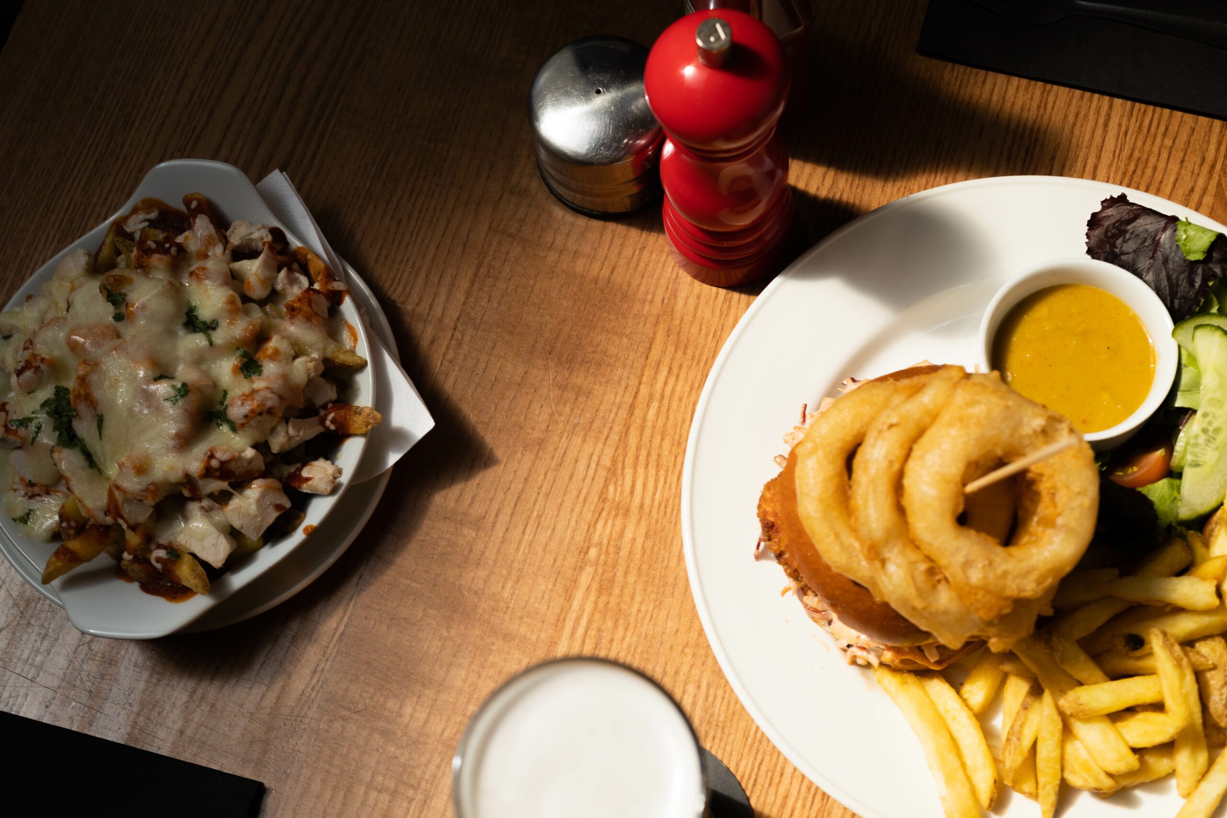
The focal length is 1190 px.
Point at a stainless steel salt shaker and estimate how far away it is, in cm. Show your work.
Position in the image: (595, 128)
Edges: (585, 37), (607, 216)
Size in pixels = sqrt((607 - 585)^2 + (216 - 37)^2) = 180 px
Real size: about 7.5 cm
Distance = focal length * real size / size in pixels = 1190 * 7.5 / 180 = 49.6 cm
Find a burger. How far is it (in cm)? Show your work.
Position in the image: (969, 519)
Edges: (793, 588), (1092, 463)
Size in pixels = sqrt((1092 - 793)^2 + (588 - 463)^2) = 324 px
Real size: about 10.9 cm
Distance = focal length * real size / size in pixels = 1190 * 10.9 / 324 = 40.0 cm
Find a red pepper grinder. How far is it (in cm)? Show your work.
Position in the image: (721, 144)
Edges: (711, 11), (733, 286)
Size in pixels = sqrt((733 - 711)^2 + (286 - 11)^2) = 276 px
Real size: about 9.8 cm
Distance = focal length * real size / size in pixels = 1190 * 9.8 / 276 = 42.3 cm
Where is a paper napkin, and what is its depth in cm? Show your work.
Position in the image: (380, 360)
Edges: (280, 171), (408, 450)
Size in pixels = sqrt((408 - 280)^2 + (450 - 171)^2) = 307 px
Real size: about 12.6 cm
Distance = focal length * real size / size in pixels = 1190 * 12.6 / 307 = 48.8 cm
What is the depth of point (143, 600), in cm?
46.3
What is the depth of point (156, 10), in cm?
58.4
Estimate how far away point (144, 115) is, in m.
0.572
